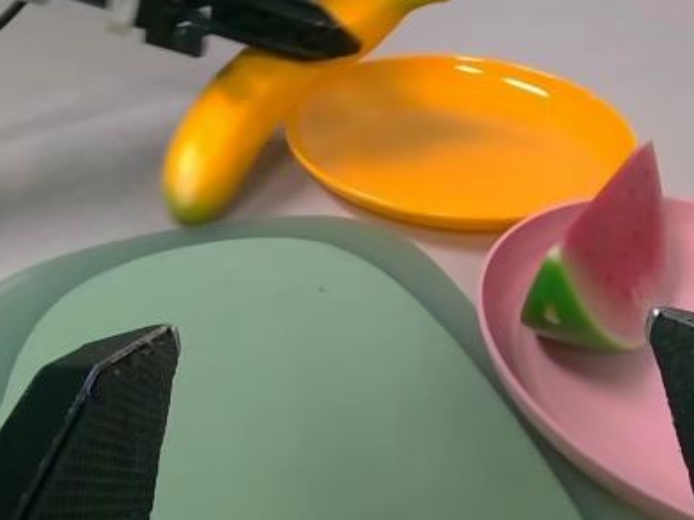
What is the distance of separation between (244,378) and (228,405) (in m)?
0.014

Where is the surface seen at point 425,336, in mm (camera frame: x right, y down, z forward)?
(31, 31, 279)

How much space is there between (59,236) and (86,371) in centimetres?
28.6

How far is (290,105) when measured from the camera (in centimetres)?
36.2

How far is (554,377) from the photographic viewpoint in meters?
0.258

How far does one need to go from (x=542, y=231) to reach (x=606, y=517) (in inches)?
5.19

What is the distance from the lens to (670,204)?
1.097 feet

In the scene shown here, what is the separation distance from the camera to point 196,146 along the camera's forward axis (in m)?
0.334

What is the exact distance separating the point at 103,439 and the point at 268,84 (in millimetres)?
293

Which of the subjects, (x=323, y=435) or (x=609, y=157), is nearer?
(x=323, y=435)

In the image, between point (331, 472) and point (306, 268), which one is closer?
point (331, 472)

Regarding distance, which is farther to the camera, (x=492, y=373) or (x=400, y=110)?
(x=400, y=110)

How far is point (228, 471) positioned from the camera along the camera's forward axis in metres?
0.226

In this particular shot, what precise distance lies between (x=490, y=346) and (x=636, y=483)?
0.065 metres

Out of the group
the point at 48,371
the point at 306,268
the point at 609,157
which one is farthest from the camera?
the point at 609,157

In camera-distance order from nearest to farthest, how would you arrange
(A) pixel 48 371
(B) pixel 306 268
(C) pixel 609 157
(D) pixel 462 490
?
1. (A) pixel 48 371
2. (D) pixel 462 490
3. (B) pixel 306 268
4. (C) pixel 609 157

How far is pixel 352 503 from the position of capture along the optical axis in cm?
21.8

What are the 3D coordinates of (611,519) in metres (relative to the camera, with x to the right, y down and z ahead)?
(0.083, 0.081, 0.215)

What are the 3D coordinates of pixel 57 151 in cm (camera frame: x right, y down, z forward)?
(-16.6, -6.2, 40.6)

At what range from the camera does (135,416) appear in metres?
0.083

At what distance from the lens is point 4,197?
365 millimetres

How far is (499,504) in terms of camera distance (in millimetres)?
218

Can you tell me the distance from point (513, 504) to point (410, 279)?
11.8cm
